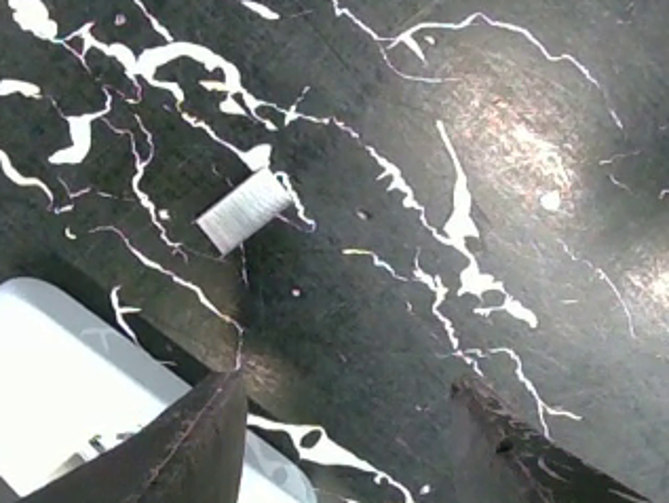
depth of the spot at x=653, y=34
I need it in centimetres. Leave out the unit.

22.5

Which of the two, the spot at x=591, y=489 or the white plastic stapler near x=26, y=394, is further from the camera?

white plastic stapler near x=26, y=394

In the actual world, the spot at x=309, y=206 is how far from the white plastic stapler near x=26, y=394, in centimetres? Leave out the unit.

8.9

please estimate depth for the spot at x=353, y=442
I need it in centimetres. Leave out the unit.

24.1

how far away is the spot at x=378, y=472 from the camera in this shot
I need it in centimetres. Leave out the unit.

24.2

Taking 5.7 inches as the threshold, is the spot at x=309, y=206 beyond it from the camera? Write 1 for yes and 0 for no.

1

